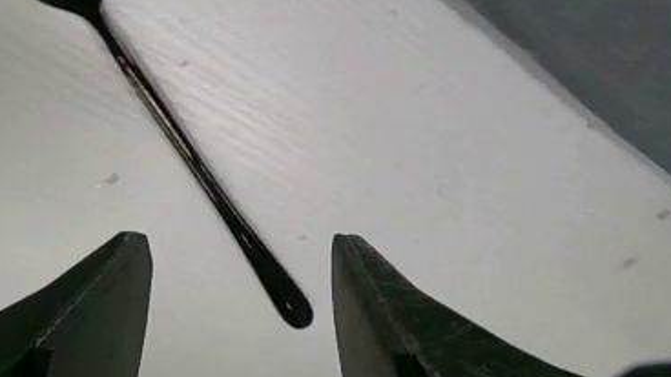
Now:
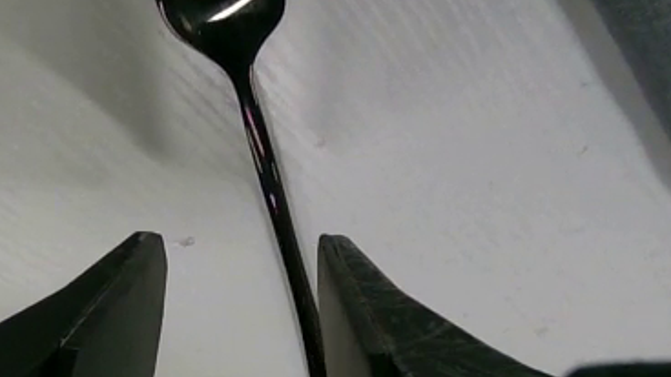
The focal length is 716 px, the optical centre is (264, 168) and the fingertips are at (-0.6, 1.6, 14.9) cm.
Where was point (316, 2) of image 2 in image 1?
out of view
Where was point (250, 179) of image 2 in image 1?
[142, 110]
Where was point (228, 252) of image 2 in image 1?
[151, 181]
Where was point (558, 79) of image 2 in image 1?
out of view
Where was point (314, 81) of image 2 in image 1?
[157, 11]
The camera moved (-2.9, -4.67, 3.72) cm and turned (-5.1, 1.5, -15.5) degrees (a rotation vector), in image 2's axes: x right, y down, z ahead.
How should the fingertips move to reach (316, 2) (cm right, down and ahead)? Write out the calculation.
Match in image 1: out of view, so can't triangulate
Depth ≈ 13.3 cm
Right of the camera = (x - centre x) · depth / focal length = (316 - 264) · 13.3 / 716 = 1.0 cm
Down from the camera = (y - centre y) · depth / focal length = (2 - 168) · 13.3 / 716 = -3.1 cm
From the fingertips = (right, down, depth) - fingertips = (1.0, -3.1, 13.3) - (-0.6, 1.6, 14.9) = (1.6, -4.7, -1.6) cm
If I closed now, would that point be between the fingertips? no
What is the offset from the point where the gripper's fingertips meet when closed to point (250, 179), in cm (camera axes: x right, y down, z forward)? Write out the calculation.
Match in image 1: (142, 110)
Lens distortion: small
With the camera's turn undone = (142, 110) rotated by (5.1, -1.5, 15.5) degrees = (150, 12)
Disparity in y = 12 - 179 = -167 px
Pixels from centre = 12 - 168 = -156 px
Depth = (focal length · move down - pixels from centre · move ahead) / disparity = (716 · (-4.67) - (-156) · 3.72) / (-167) = (-3343.72 - (-580.32)) / (-167) = -2763.4 / (-167) = 16.5 cm
Right of the camera = (x - centre x) · depth / focal length = (250 - 264) · 16.5 / 716 = -0.3 cm
Down from the camera = (y - centre y) · depth / focal length = (179 - 168) · 16.5 / 716 = 0.3 cm
From the fingertips = (right, down, depth) - fingertips = (-0.3, 0.3, 16.5) - (-0.6, 1.6, 14.9) = (0.3, -1.3, 1.6) cm
If I closed now, would that point be between the fingertips? no
